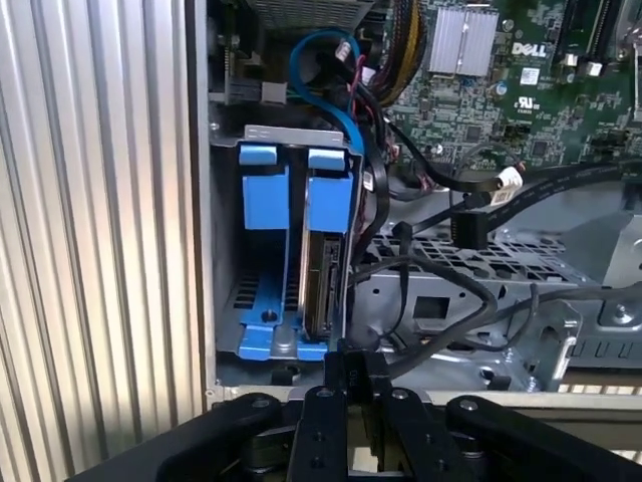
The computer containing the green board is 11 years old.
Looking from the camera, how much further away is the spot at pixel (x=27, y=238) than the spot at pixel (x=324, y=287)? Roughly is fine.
14 centimetres
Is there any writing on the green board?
Yes, there is white lettering printed on the green board.
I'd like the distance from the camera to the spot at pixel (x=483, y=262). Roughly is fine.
30 centimetres
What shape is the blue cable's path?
The blue cable bends in a curved arc.
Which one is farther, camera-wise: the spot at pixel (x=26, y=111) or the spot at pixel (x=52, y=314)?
the spot at pixel (x=52, y=314)
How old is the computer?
11 years old.
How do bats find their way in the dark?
Many bats use echolocation, listening for echoes of their own calls.
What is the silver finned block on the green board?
A heat sink.
